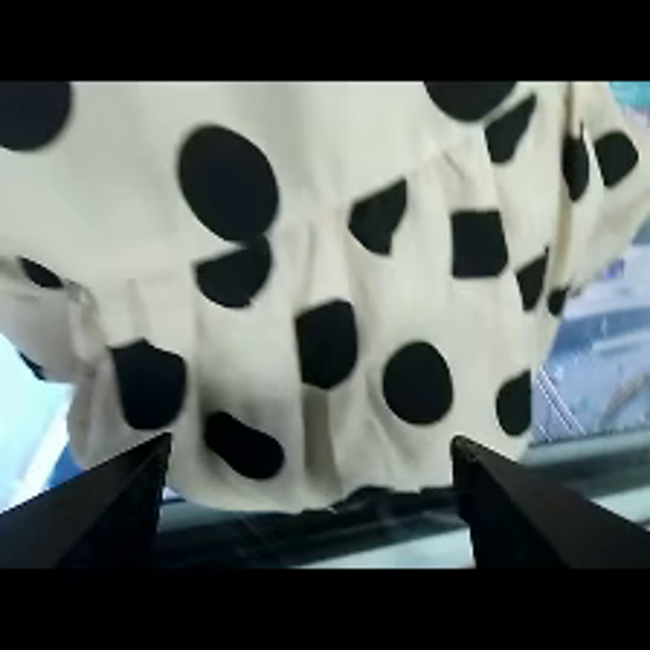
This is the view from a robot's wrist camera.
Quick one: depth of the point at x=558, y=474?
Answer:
approximately 436 mm
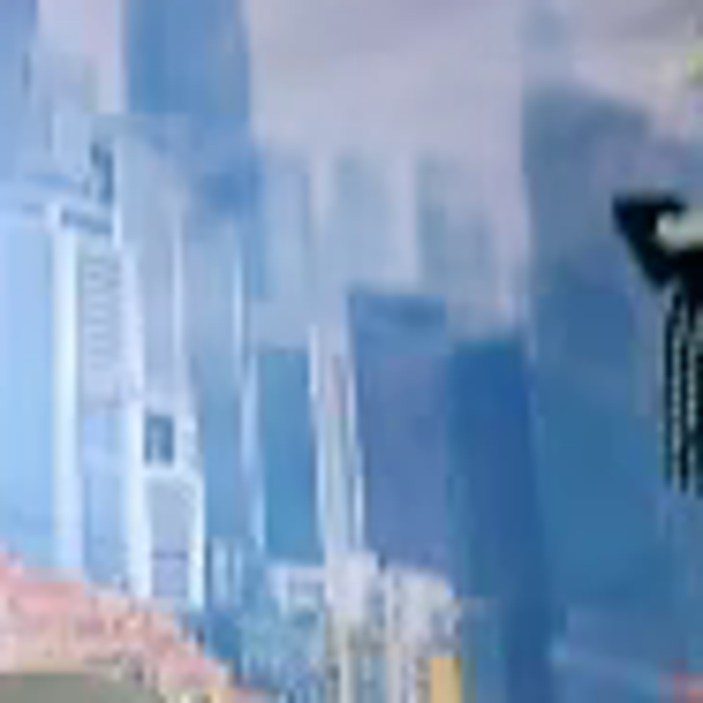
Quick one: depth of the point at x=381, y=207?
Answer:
approximately 938 mm
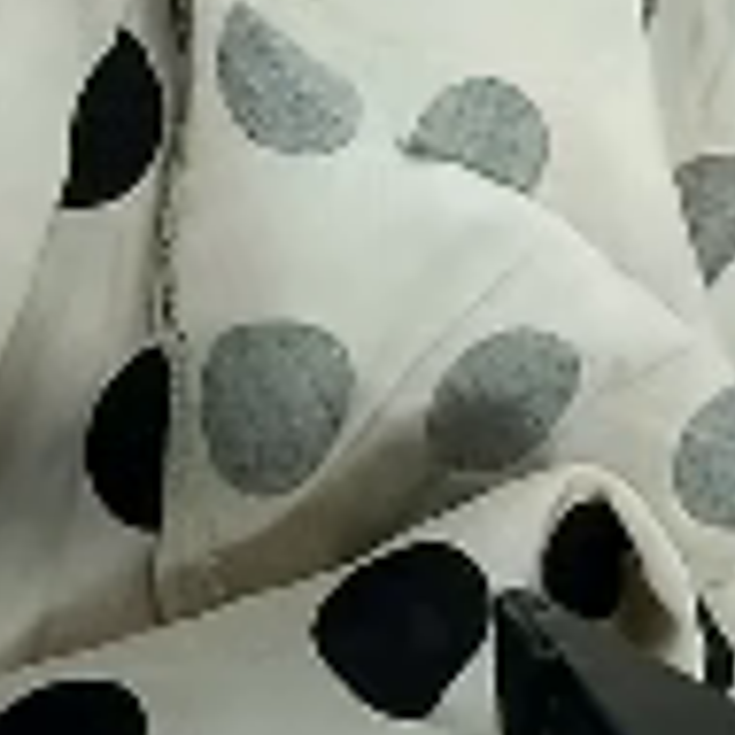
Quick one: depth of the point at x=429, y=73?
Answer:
approximately 309 mm
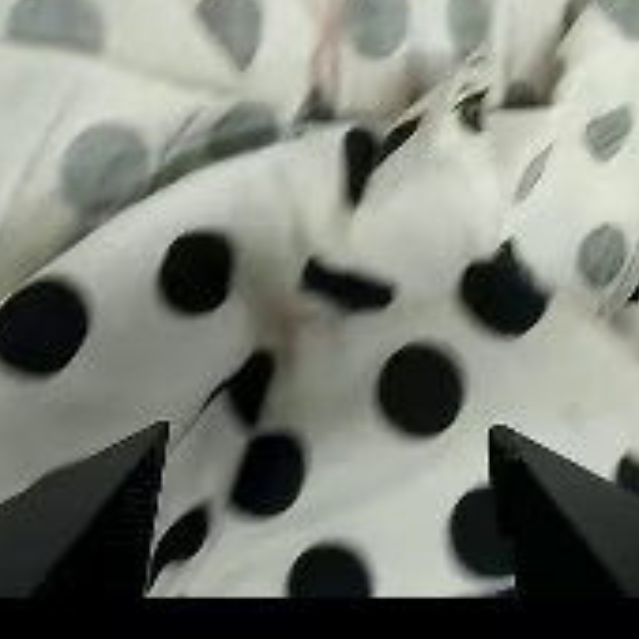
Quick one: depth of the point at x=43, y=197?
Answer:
approximately 259 mm
